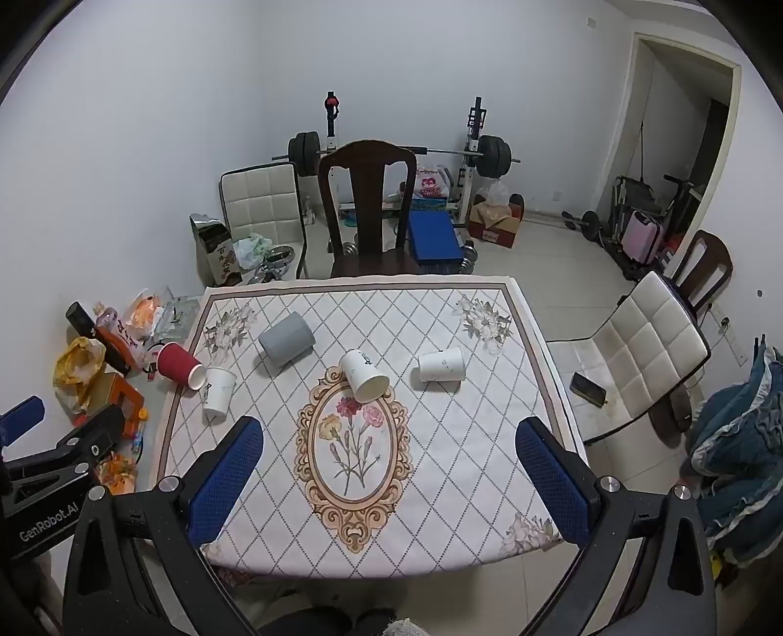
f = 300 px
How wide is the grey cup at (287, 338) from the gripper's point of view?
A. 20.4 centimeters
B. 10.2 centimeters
B
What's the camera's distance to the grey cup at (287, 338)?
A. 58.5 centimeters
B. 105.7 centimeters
A
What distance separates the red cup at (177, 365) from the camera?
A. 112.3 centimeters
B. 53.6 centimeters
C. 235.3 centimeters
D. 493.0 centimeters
B
